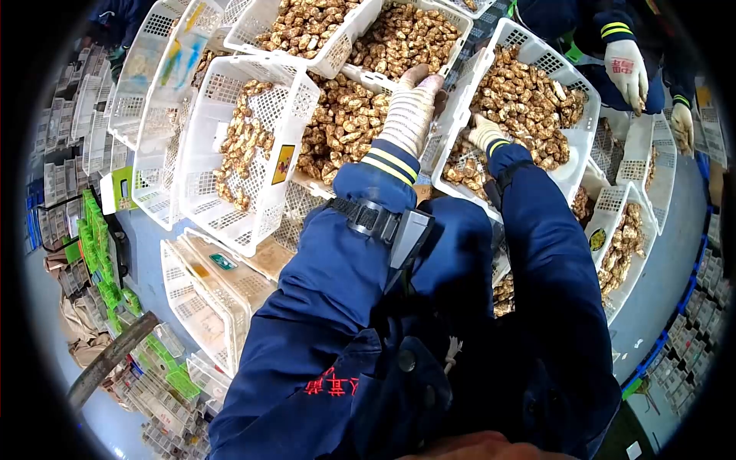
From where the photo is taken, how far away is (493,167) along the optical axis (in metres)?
0.422

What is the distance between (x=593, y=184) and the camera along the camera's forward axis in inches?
25.05

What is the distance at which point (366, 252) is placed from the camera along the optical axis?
249 mm

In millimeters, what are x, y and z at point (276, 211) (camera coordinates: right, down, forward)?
(-292, -44, 610)

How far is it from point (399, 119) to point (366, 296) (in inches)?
7.96

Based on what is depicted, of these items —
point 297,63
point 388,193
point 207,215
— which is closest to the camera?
point 388,193

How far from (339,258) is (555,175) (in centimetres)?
61.2

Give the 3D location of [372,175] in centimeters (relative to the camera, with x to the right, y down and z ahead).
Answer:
(-0.9, -5.2, 23.5)

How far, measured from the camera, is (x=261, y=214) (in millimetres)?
492

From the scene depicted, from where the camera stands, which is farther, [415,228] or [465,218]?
[465,218]

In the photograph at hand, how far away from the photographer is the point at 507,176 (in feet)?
1.273

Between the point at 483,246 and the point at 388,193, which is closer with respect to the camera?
the point at 388,193

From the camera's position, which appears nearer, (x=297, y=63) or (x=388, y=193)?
(x=388, y=193)

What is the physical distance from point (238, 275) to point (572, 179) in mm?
1052

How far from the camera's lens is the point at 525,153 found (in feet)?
1.222

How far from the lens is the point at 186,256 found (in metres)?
0.615

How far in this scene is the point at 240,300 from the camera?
23.37 inches

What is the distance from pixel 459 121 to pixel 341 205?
0.310 metres

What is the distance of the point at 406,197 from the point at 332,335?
17.2 centimetres

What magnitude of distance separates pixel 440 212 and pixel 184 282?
3.593 feet

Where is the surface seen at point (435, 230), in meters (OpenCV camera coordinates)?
(0.098, 0.006, 0.412)

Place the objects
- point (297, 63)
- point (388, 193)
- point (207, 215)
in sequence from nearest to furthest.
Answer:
point (388, 193), point (297, 63), point (207, 215)

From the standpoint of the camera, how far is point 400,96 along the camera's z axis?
0.253 metres
